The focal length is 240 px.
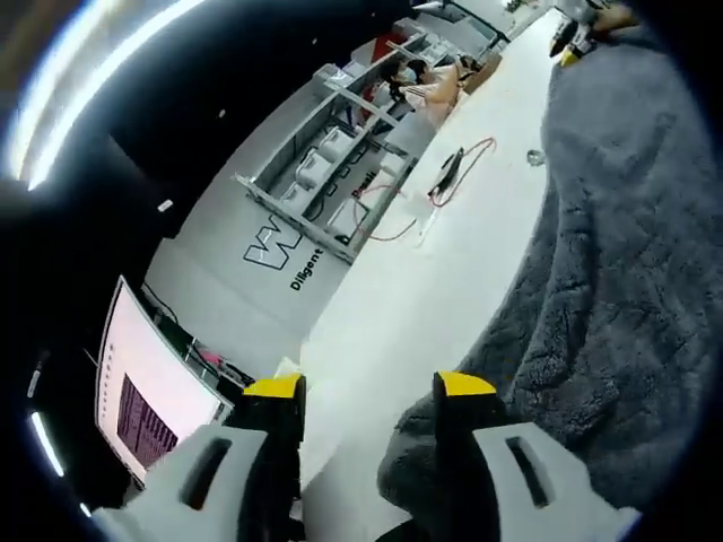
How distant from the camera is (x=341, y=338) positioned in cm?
51.9

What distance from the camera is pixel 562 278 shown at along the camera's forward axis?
0.394 feet

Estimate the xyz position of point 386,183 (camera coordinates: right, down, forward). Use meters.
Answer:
(0.209, -0.925, 2.390)

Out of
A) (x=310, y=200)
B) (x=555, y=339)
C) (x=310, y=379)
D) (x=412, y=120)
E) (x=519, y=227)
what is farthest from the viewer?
(x=310, y=200)

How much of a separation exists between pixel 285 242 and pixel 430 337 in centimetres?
225.0

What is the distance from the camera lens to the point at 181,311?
6.032 feet

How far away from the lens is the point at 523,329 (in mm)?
134

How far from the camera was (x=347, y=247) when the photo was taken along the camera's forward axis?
2.193 m

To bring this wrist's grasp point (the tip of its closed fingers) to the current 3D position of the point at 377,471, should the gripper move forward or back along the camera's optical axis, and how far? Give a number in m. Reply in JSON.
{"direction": "forward", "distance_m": 0.037}

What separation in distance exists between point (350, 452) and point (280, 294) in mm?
2151

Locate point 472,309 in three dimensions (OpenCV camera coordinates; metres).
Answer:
(0.097, 0.035, 0.203)

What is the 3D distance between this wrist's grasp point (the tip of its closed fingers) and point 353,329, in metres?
0.375

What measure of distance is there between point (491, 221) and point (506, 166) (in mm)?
112

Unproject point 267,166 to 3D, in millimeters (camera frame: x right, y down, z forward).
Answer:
(-870, -916, 1815)

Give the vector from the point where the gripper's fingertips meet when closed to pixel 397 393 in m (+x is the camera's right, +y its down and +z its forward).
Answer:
(0.034, 0.076, 0.101)

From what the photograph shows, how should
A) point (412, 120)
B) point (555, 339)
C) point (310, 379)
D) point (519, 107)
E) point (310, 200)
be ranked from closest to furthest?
point (555, 339) < point (519, 107) < point (310, 379) < point (412, 120) < point (310, 200)

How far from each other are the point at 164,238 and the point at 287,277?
1520 mm

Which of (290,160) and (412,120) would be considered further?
(290,160)

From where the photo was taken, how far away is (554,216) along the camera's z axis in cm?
15.2

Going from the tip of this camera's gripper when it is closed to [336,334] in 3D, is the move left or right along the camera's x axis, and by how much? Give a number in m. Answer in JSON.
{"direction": "left", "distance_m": 0.075}

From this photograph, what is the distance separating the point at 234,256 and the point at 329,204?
115.3 centimetres

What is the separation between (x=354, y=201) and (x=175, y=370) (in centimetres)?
227.1

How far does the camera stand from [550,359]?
99 millimetres

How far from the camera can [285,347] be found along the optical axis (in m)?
2.113

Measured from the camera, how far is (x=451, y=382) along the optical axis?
0.094m

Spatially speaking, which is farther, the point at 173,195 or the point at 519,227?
the point at 173,195
